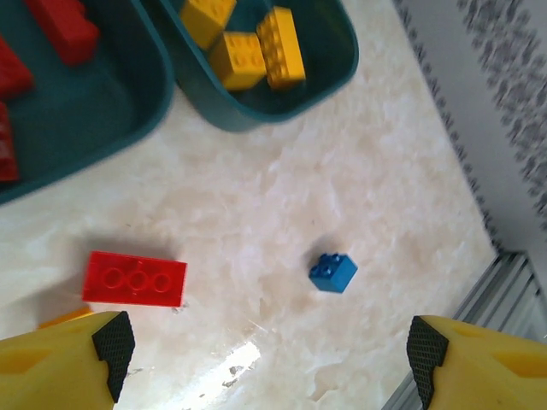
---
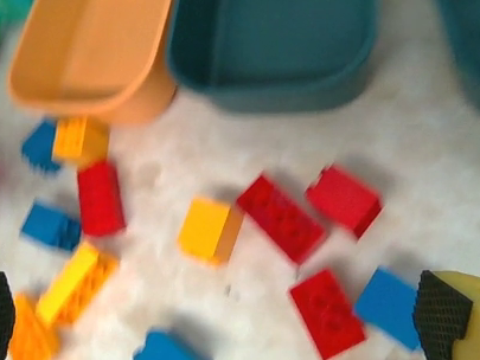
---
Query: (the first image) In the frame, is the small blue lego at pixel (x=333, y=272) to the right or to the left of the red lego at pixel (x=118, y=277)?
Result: right
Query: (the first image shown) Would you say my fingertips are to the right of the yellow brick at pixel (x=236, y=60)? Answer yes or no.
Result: yes
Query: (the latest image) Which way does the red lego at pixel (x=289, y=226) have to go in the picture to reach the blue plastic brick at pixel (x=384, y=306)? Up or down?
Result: down
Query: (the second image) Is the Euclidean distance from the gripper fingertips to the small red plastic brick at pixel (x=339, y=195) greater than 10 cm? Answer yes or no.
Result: yes
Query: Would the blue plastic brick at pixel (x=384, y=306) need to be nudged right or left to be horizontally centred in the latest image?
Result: left
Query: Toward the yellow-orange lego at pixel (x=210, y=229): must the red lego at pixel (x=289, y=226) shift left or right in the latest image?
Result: left
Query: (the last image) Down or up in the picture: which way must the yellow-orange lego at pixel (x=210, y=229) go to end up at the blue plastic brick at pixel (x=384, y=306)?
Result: down
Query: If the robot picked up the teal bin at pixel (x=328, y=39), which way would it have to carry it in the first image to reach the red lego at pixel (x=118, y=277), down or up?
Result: down
